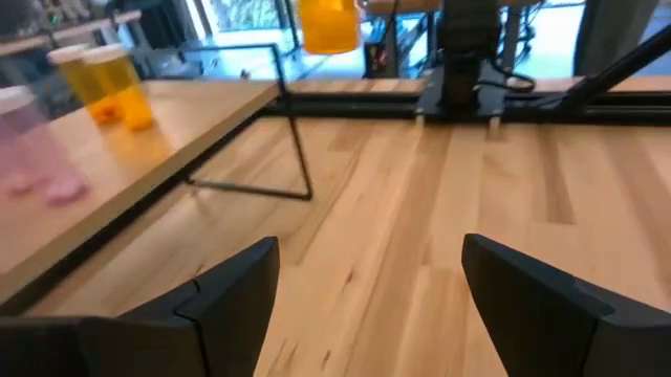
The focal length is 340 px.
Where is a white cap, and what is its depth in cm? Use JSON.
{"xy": [108, 52], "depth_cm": 24.4}
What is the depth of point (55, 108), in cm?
276.0
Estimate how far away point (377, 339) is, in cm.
25.7
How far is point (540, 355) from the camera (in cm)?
7.1
